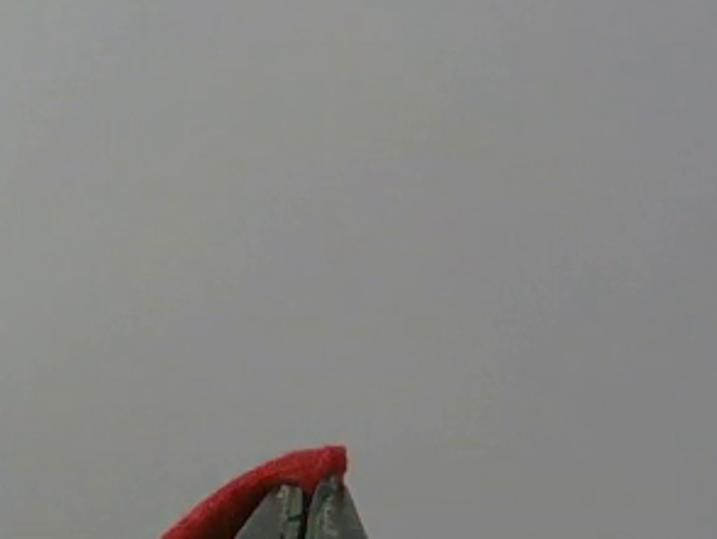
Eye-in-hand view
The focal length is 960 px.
Operator: Compute the depth of the point at [479, 3] in camera coordinates.
1. 0.413 m 2. 0.190 m
Robot: 1
Operator: How much distance lies between the point at [396, 169] and the point at [181, 137], point to point?
1. 0.216 m 2. 0.412 m 3. 0.786 m 4. 0.113 m
Robot: 4
Operator: Quick check: how far is the point at [403, 101] from the point at [110, 342]?
1. 0.061 m 2. 0.119 m 3. 0.231 m 4. 0.031 m
Robot: 3
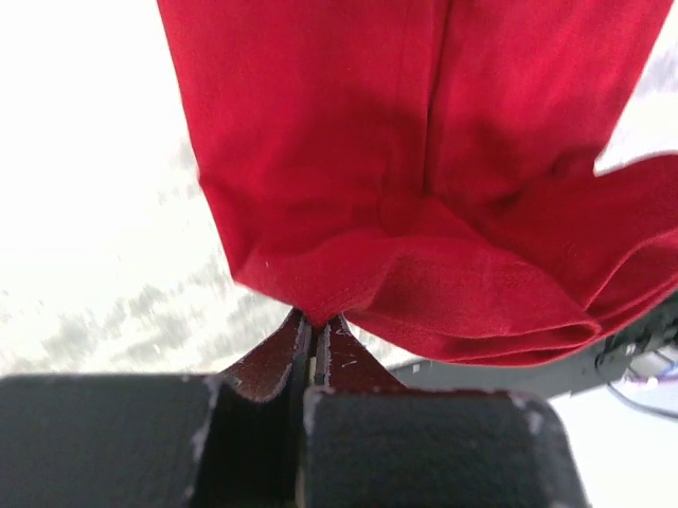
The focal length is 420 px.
Operator: Compute the depth of the point at [126, 205] in camera coordinates.
1. 0.196 m 2. 0.110 m
Robot: 1
Operator: How much distance lies between the point at [87, 358] and the point at [653, 320], point to point?
1. 0.258 m 2. 0.463 m
Robot: 2
Operator: Quick check: how far is the point at [186, 290] from the point at [126, 205]?
1. 0.040 m 2. 0.028 m 3. 0.019 m 4. 0.058 m
Robot: 4
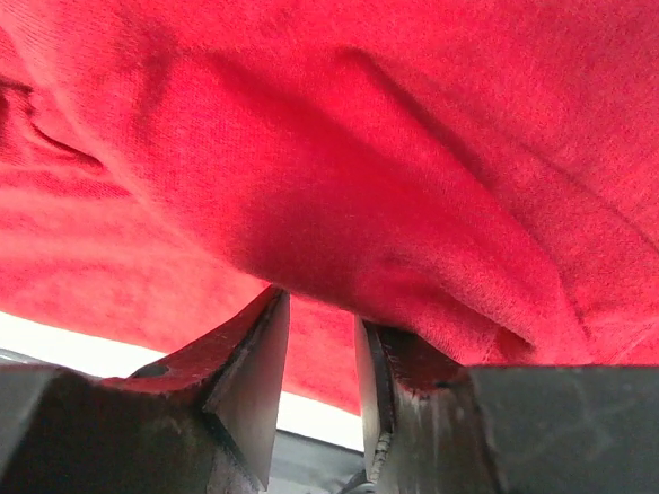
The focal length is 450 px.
Operator: Compute the depth of the point at [485, 272] in camera coordinates.
1. 0.056 m 2. 0.111 m 3. 0.219 m 4. 0.028 m
Robot: 2
Operator: How much distance lies between the point at [172, 37] and the point at [123, 35], point to point?
Robot: 0.009 m.
Operator: Quick check: how far is the point at [82, 329] from the point at [208, 487]?
1. 0.097 m 2. 0.213 m 3. 0.144 m 4. 0.066 m
Robot: 3
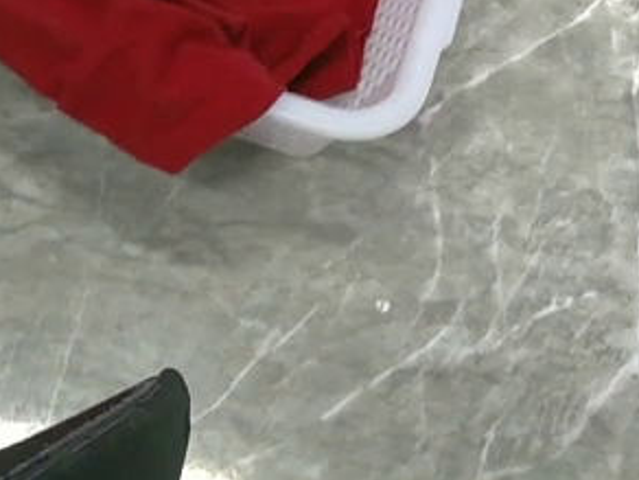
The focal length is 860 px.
Operator: Compute the depth of the point at [430, 389] in camera coordinates.
1. 0.433 m 2. 0.908 m
Robot: 1
Operator: How much distance lies between the point at [434, 33] and the point at [451, 145], point to point?
1. 0.110 m 2. 0.227 m 3. 0.467 m 4. 0.054 m
Robot: 1
Operator: Quick check: how far is the point at [320, 437] from the point at [493, 362]?
1. 0.099 m 2. 0.069 m 3. 0.142 m 4. 0.203 m
Robot: 1
